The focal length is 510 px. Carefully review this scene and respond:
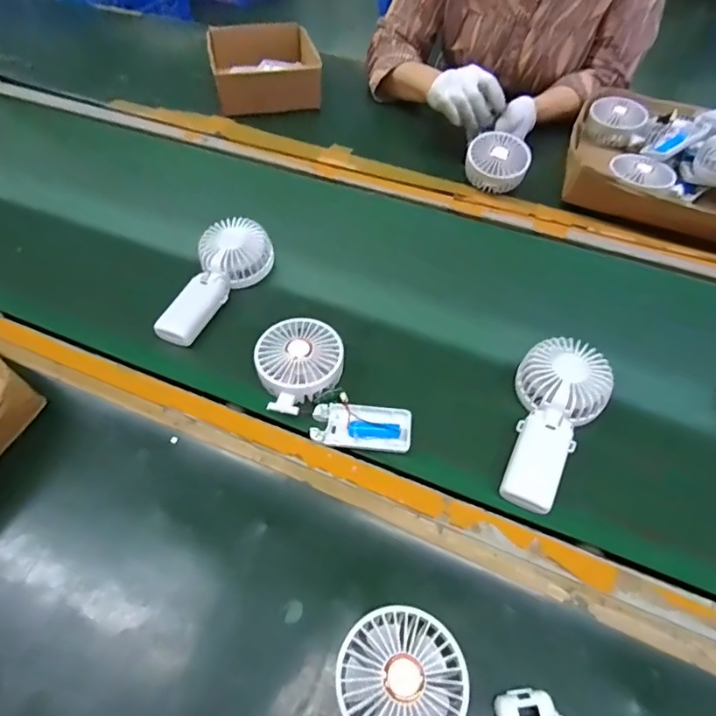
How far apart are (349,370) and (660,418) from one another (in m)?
0.352

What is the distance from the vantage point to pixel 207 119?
0.855m

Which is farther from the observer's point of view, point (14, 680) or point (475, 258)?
point (475, 258)

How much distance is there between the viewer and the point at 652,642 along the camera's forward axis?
1.280ft

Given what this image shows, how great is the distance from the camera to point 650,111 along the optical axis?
2.742ft

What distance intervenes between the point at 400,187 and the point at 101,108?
575 millimetres

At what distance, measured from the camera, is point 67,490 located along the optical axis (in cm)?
46.6

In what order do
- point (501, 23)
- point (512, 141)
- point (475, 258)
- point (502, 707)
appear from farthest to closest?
point (501, 23) → point (512, 141) → point (475, 258) → point (502, 707)

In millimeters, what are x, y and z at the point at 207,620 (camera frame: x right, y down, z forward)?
(-118, 205, 402)

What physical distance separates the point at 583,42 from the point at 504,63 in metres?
0.130

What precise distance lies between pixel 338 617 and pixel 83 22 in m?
1.429

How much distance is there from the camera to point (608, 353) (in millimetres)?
595

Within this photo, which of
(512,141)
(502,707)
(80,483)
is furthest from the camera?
(512,141)

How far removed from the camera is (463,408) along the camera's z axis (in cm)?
65.2

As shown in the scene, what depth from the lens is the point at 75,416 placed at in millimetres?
510

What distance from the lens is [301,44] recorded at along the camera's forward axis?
1010 millimetres

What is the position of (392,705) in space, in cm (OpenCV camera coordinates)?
(2.2, 22.1, 32.8)

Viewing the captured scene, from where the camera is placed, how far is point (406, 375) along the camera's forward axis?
0.663 meters

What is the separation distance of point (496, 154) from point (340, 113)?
33.6cm

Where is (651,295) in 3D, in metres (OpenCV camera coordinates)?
(0.329, -0.070, 0.576)

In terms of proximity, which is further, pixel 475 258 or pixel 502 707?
pixel 475 258

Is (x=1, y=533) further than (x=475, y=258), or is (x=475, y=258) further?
(x=475, y=258)

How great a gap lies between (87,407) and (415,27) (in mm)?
858
